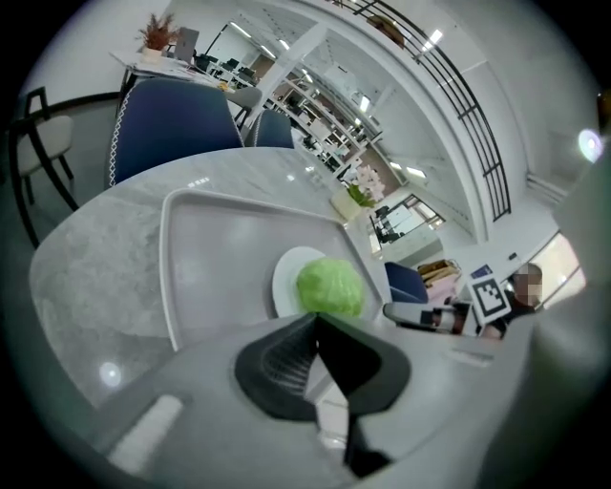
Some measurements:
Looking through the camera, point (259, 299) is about one hundred fifty millimetres away.
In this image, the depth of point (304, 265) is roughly two hundred twenty-seven millimetres.
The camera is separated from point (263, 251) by one hundred ninety-one millimetres.
